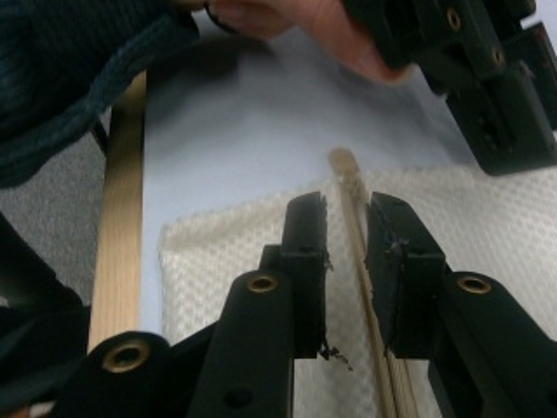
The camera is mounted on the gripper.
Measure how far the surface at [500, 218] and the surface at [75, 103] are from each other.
about 18.0 centimetres
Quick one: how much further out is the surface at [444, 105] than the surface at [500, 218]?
about 3.8 centimetres
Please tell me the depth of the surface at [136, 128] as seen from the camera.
about 20.9 centimetres
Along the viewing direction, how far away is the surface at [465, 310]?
about 6.1 centimetres
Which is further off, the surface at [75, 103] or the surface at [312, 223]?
the surface at [75, 103]
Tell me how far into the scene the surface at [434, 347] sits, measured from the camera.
about 7.2 centimetres
